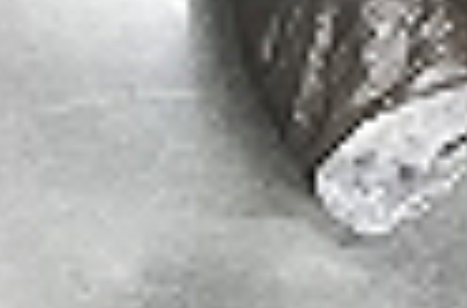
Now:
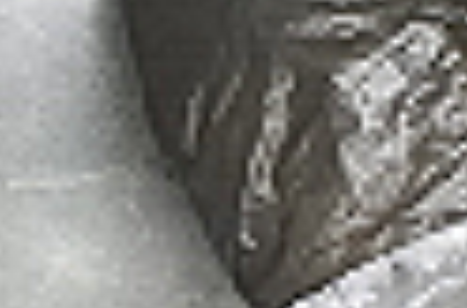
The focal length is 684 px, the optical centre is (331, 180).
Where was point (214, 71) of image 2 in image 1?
[284, 4]
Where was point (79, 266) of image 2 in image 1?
[180, 155]
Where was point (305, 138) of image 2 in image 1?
[342, 45]
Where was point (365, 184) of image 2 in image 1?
[377, 70]
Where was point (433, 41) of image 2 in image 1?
out of view
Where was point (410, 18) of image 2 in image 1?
out of view
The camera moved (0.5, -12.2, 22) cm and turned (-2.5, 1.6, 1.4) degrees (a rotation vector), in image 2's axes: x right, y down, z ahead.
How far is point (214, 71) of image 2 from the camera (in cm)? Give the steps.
Match in image 1: (284, 4)
Lens distortion: small
Corrected for the turn = (284, 4) rotated by (2.5, -1.6, -1.4) degrees = (259, -27)
Shift in y = -27 − 71 = -98 px
Pixels from centre = -27 − 180 = -207 px
Depth = (focal length × move down − pixels from centre × move ahead) ÷ shift = (684 × (-12.2) − (-207) × 22) ÷ (-98) = (-8344.8 − (-4554)) ÷ (-98) = -3790.8 ÷ (-98) = 38.7 cm
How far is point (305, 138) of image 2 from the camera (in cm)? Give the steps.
Match in image 1: (342, 45)
Lens distortion: small
Corrected for the turn = (342, 45) rotated by (2.5, -1.6, -1.4) degrees = (319, 14)
Shift in y = 14 − 138 = -124 px
Pixels from centre = 14 − 180 = -166 px
Depth = (focal length × move down − pixels from centre × move ahead) ÷ shift = (684 × (-12.2) − (-166) × 22) ÷ (-124) = (-8344.8 − (-3652)) ÷ (-124) = -4692.8 ÷ (-124) = 37.8 cm
